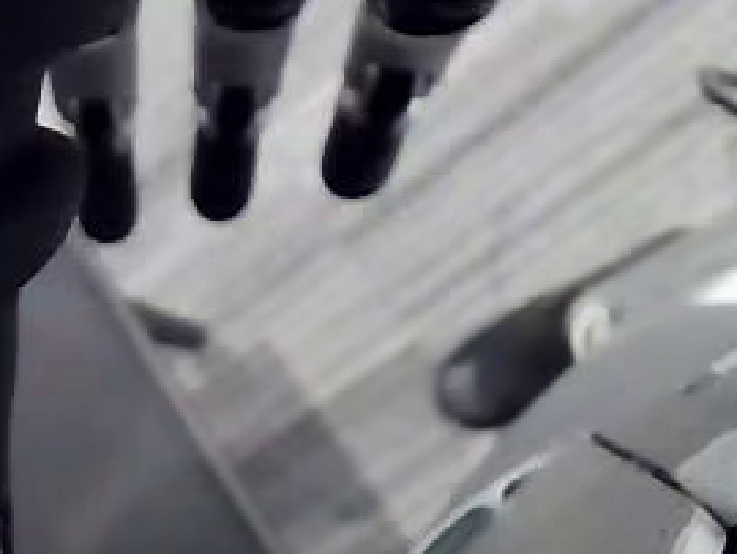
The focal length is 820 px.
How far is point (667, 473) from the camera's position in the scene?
0.145m

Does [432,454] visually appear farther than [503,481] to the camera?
Yes

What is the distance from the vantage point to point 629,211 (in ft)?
1.936

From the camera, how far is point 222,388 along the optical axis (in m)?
0.641

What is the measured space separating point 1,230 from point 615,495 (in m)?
0.104

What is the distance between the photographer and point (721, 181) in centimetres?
58.2

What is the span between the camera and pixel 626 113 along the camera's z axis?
0.595m

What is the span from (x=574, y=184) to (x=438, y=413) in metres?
0.178

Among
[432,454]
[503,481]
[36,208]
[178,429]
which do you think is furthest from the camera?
[432,454]

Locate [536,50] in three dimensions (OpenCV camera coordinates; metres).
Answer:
(0.107, -0.153, 0.608)

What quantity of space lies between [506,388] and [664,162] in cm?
17.5

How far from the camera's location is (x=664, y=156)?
589 millimetres

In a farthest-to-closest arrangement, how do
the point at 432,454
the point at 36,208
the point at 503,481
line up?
the point at 432,454, the point at 503,481, the point at 36,208

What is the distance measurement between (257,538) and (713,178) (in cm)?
36.5

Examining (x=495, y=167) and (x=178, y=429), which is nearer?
(x=178, y=429)

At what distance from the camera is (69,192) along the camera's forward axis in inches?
2.63

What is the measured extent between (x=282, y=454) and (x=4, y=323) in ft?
1.899

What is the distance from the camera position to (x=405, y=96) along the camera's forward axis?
0.542 ft

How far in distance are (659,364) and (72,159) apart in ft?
0.493

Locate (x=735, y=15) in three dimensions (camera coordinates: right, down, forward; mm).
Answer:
(219, -162, 586)

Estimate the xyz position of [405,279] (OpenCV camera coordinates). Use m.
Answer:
(0.023, 0.002, 0.616)

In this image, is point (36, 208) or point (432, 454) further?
point (432, 454)

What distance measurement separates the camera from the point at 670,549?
11.9 centimetres
